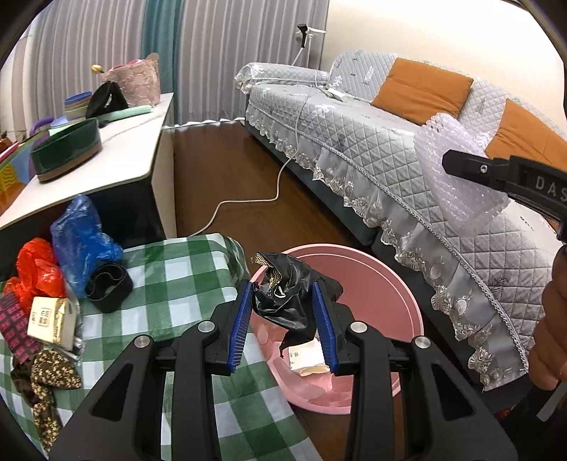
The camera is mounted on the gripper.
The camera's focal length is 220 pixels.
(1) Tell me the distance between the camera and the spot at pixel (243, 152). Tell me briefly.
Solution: Around 50.9 in.
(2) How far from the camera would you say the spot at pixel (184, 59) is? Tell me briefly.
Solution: Around 51.9 in.
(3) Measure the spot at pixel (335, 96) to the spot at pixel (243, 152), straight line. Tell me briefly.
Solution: My estimate is 25.8 in.
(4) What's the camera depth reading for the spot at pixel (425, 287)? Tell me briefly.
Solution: 18.8 in, roughly.
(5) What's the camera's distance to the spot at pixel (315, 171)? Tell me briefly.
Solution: 29.8 in from the camera.
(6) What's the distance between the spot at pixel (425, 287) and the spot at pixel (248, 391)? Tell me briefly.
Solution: It's about 20.6 in.
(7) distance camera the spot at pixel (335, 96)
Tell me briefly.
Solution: Roughly 38.3 in.
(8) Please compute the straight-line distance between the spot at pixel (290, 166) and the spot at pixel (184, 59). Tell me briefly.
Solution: It's about 60.3 in.
